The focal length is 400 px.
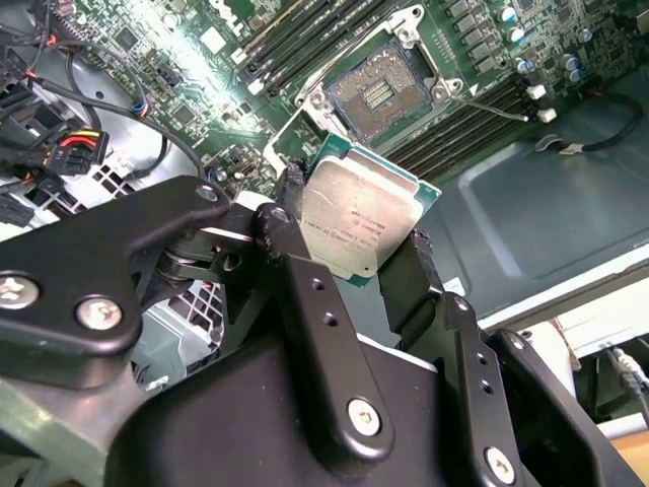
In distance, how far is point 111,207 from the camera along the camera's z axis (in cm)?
8.5

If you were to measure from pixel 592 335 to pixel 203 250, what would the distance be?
506 mm

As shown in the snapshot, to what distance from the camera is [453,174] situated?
0.316 m

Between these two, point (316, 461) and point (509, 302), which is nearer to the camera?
point (316, 461)

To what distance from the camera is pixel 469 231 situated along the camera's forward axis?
0.270m

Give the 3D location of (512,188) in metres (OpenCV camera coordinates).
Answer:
(0.131, -0.037, 0.275)

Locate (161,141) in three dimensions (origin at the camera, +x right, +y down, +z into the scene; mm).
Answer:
(-129, -80, 319)

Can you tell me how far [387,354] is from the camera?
0.091 meters

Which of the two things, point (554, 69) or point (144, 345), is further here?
point (144, 345)

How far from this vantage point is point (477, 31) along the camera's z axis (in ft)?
0.835

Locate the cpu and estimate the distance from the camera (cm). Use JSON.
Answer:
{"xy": [360, 213], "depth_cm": 14.5}

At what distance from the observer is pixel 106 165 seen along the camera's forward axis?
0.322m

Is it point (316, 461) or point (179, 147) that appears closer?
point (316, 461)

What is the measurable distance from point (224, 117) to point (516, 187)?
21.3 centimetres

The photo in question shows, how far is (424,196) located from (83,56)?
27.6cm

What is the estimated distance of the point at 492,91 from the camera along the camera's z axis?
279 millimetres

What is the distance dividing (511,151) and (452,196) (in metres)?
0.055

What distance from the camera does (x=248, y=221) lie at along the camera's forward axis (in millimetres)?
118
